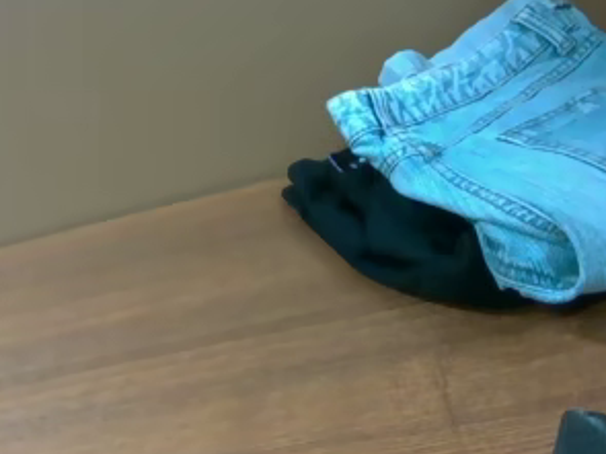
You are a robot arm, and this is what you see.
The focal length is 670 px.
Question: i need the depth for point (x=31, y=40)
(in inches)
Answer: Looks like 21.3 inches.

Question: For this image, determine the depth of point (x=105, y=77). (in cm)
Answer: It's about 56.6 centimetres away.

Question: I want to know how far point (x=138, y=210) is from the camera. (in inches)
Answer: About 25.1 inches.

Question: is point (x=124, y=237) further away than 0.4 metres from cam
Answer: yes

